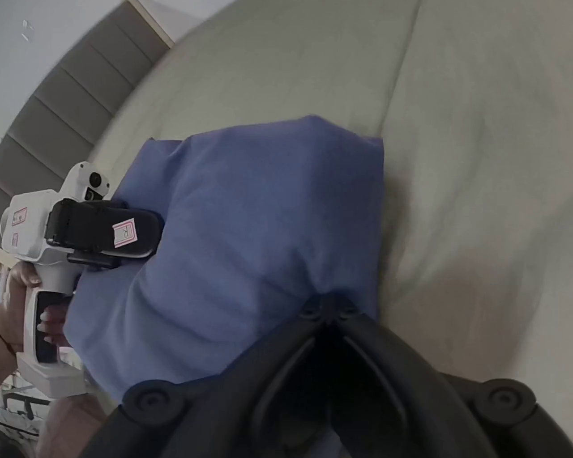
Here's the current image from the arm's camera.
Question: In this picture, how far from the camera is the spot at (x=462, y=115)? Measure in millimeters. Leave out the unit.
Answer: 108

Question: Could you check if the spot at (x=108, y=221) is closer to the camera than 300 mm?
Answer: Yes.

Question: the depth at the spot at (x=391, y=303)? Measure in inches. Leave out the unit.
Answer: 4.0

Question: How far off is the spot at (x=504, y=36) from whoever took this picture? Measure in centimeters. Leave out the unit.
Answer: 10.4

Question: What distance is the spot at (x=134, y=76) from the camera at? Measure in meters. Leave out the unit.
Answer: 0.846

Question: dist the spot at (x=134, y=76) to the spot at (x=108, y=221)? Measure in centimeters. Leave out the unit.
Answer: 106.8

